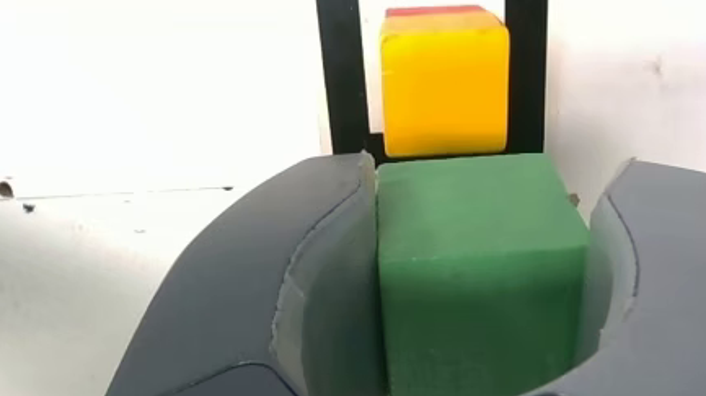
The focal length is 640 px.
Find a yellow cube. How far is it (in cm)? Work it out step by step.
Pixel: (444, 54)
Endpoints: (381, 84), (507, 78)
Size in pixels = sqrt((507 - 381)^2 + (84 - 78)^2) = 126 px
Physical size ≈ 3.9 cm
Distance from the camera = focal length * physical size / size in pixels = 640 * 3.9 / 126 = 19.8 cm
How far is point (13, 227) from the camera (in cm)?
31.9
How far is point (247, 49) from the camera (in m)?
0.279
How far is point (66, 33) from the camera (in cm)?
27.8
